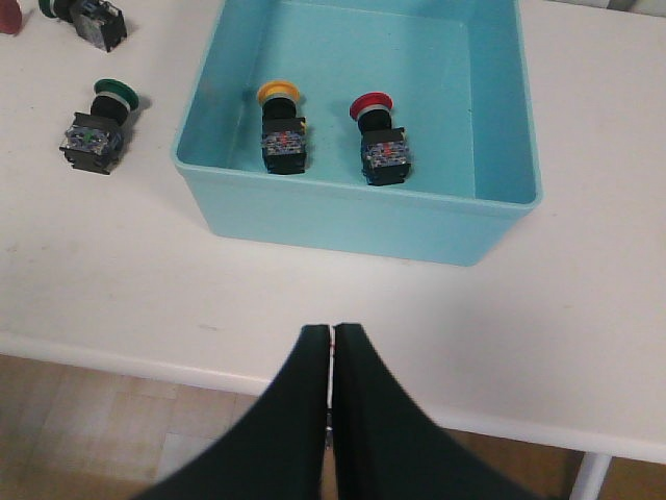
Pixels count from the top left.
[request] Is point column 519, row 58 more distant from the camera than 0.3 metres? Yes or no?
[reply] Yes.
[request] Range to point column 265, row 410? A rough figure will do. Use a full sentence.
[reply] The estimated depth of point column 265, row 410 from the camera is 0.08 metres.
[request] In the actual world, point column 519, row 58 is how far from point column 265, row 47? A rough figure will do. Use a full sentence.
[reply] A straight line from point column 519, row 58 to point column 265, row 47 would be 0.25 metres long.
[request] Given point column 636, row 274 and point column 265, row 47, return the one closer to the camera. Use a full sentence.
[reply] Looking at point column 636, row 274 and point column 265, row 47, the camera sits closer to point column 636, row 274.
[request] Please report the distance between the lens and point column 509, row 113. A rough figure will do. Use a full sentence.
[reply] The camera sees point column 509, row 113 at a depth of 0.39 metres.
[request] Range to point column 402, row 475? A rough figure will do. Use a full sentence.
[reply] The range from the camera to point column 402, row 475 is 0.06 metres.
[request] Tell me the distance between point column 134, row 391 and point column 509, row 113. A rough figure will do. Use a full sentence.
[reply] The direct distance between point column 134, row 391 and point column 509, row 113 works out to 0.96 metres.
